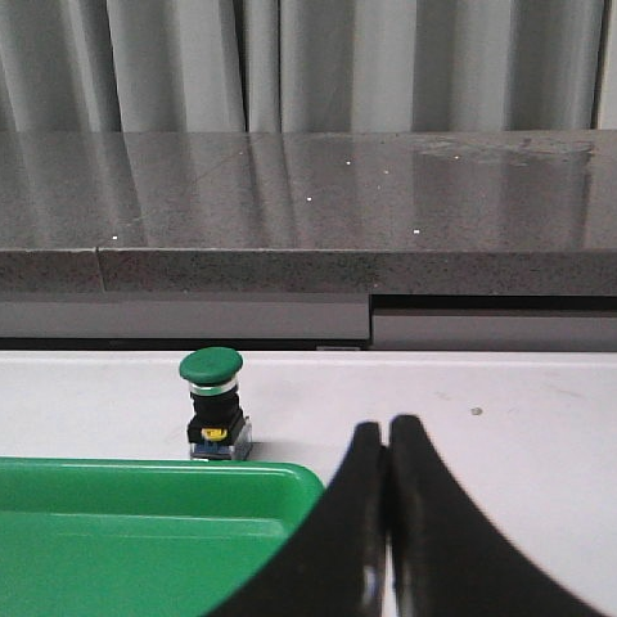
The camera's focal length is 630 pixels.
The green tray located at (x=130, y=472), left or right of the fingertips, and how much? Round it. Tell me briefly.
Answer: Close to 15 centimetres to the left.
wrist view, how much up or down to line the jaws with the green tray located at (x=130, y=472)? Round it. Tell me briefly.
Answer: Approximately 16 centimetres down.
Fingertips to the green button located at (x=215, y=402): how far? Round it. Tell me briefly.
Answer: Looks like 29 centimetres.
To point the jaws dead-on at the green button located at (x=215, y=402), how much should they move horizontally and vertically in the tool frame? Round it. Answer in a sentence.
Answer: It's 11 centimetres to the left and 13 centimetres down.
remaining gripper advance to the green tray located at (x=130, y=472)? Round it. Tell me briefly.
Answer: About 21 centimetres along the axis.
